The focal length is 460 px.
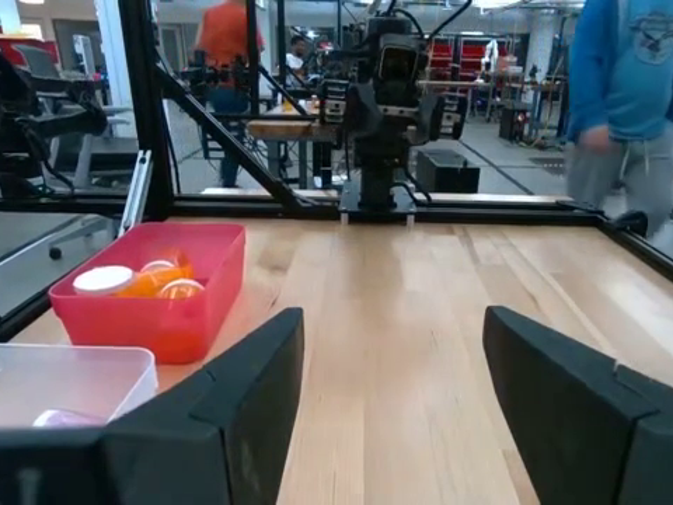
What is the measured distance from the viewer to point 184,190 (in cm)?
81.4

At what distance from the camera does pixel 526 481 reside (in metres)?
0.277

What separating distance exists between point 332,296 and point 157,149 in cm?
43.9

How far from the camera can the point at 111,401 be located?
324 mm

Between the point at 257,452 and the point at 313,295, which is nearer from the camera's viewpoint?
the point at 257,452

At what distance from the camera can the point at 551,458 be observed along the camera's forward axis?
77mm

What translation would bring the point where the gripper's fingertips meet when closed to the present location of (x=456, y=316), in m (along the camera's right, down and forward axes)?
(0.109, 0.049, 0.359)

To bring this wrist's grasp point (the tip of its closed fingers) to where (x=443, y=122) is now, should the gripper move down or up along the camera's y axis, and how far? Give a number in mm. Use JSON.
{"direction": "up", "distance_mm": 183}

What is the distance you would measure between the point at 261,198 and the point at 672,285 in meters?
0.627

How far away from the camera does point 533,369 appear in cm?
8.2

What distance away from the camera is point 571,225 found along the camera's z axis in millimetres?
748

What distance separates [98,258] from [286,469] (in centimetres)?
29.2

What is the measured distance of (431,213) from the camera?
2.474 feet

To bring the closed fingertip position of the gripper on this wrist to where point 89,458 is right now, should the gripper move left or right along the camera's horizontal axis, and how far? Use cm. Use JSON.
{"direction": "left", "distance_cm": 3.6}

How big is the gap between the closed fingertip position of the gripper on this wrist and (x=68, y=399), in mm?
309

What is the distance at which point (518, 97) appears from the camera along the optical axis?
14.968 feet

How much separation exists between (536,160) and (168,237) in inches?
167.92

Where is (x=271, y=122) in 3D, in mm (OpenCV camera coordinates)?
(-322, -650, 2279)

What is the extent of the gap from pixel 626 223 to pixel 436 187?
1813mm

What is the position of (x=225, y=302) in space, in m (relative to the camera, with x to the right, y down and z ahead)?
(-0.110, 0.049, 0.456)

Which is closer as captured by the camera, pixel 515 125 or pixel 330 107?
pixel 330 107

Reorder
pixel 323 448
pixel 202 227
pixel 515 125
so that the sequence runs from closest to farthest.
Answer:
pixel 323 448 → pixel 202 227 → pixel 515 125

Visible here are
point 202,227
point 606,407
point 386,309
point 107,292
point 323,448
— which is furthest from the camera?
point 202,227

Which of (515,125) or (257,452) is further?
(515,125)

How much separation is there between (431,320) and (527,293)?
0.138 meters

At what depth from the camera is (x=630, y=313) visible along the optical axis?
47.3 centimetres

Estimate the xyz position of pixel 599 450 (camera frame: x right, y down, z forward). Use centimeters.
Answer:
(3.8, 2.9, 6.3)
